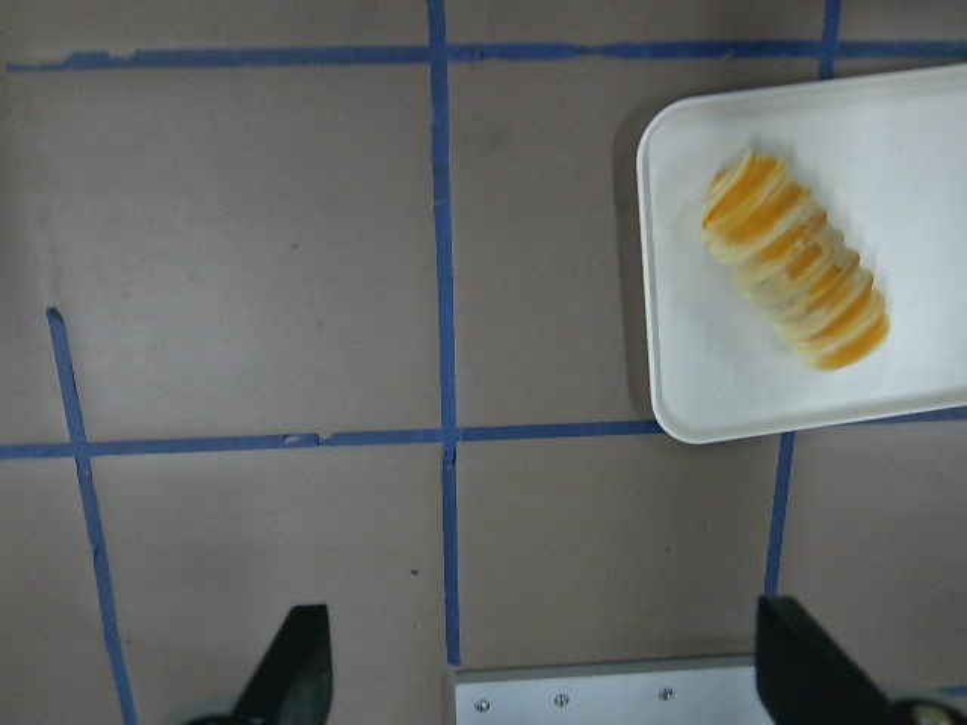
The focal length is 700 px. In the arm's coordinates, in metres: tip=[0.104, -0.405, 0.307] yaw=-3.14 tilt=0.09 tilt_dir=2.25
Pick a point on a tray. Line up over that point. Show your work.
Tray: at (907, 168)
Going straight down, the gripper lands at: (477, 364)
Offset right in the picture ≈ 0.277 m
Offset up in the picture ≈ 0.122 m
Picture right, in the arm's axes = (cos(yaw), sin(yaw)) = (cos(-3.14), sin(-3.14)) = (-1.000, -0.002)
Picture up, in the arm's axes = (-sin(yaw), cos(yaw)) = (0.002, -1.000)
Move = offset right · picture right + offset up · picture up = 0.277 · (-1.000, -0.002) + 0.122 · (0.002, -1.000) = (-0.277, -0.123) m
New position = tip + move = (0.104, -0.405) + (-0.277, -0.123) = (-0.173, -0.528) m
Distance to move = √((-0.277)² + (-0.123)²) = 0.303 m
Lined up to begin with (within 0.02 m)? 0.303 ≥ 0.02, so no
